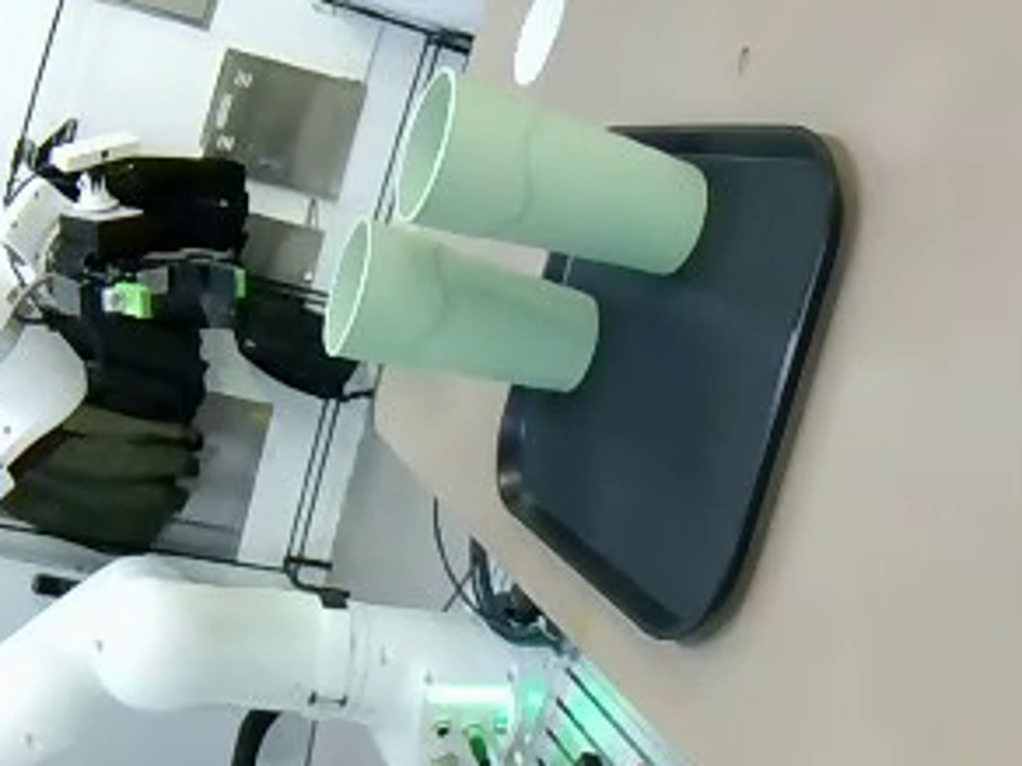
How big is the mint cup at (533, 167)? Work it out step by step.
True span ≈ 17.3 cm
Edges: (404, 142), (706, 202)
Span in pixels = √((706 − 404)² + (202 − 142)²) = 308 px
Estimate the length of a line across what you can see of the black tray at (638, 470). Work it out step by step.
True span ≈ 26.5 cm
Edges: (597, 586), (735, 127)
Span in pixels = √((735 − 597)² + (586 − 127)²) = 479 px
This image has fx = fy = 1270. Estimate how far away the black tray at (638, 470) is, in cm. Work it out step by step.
Distance from the camera = focal length × true span ÷ span in pixels = 1270 × 26.5 ÷ 479 = 70.3 cm
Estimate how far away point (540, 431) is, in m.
0.850
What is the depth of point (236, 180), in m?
4.010
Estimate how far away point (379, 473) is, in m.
4.398
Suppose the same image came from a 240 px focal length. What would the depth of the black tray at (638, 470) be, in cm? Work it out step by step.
Distance from the camera = focal length × true span ÷ span in pixels = 240 × 26.5 ÷ 479 = 13.3 cm
